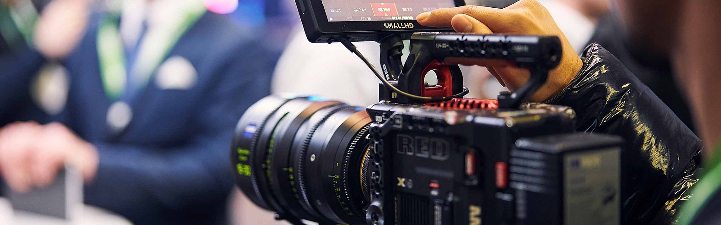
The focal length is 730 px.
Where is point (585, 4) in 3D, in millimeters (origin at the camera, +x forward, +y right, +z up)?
(2180, 665, 319)

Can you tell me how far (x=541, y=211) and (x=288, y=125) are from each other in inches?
21.7

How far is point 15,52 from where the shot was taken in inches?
95.0

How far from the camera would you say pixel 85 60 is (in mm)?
2437

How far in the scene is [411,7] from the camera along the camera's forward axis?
1.12 m

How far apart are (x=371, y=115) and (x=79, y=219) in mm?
1787

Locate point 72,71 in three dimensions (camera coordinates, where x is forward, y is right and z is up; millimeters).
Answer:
(2448, -976, 140)

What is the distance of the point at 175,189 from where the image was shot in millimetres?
2363

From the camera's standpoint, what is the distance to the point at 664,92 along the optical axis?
6.64 feet

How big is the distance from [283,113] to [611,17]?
1262 millimetres

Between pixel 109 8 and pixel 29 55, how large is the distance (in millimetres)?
320

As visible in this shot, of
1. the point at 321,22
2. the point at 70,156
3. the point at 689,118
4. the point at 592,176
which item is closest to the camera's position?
the point at 592,176

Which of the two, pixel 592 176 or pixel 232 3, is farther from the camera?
pixel 232 3

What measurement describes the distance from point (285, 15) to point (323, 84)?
0.27m

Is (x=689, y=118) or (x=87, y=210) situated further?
(x=87, y=210)

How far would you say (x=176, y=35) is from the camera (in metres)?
2.37

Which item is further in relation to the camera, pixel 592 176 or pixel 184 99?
pixel 184 99

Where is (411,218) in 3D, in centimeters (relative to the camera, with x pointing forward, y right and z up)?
(85, 6, -12)

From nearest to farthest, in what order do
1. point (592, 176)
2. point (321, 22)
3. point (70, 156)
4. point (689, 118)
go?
1. point (592, 176)
2. point (321, 22)
3. point (689, 118)
4. point (70, 156)

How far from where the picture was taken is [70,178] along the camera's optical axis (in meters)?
2.38

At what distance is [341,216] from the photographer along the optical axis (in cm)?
109

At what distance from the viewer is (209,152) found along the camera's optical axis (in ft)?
7.69
